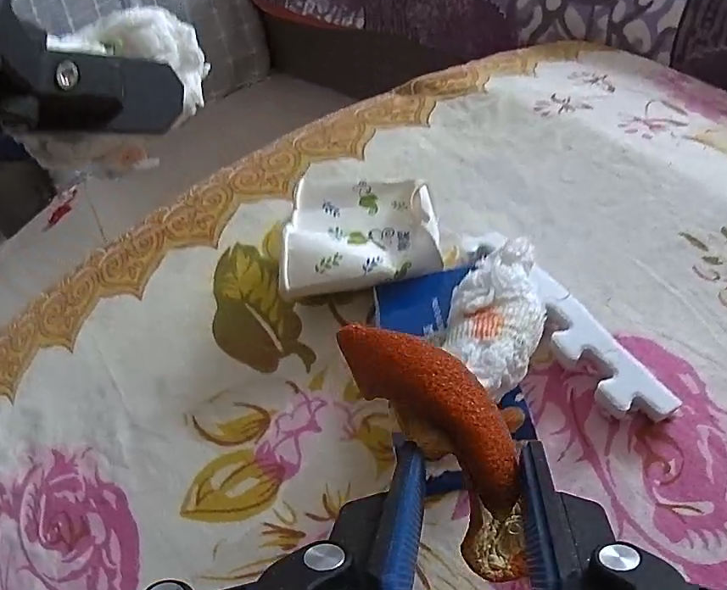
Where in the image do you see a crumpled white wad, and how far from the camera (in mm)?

(497, 312), 198 mm

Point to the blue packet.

(416, 303)

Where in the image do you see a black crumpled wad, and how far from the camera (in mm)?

I can't tell, because I don't see any black crumpled wad.

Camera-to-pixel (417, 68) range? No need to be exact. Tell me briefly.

Depth: 800 mm.

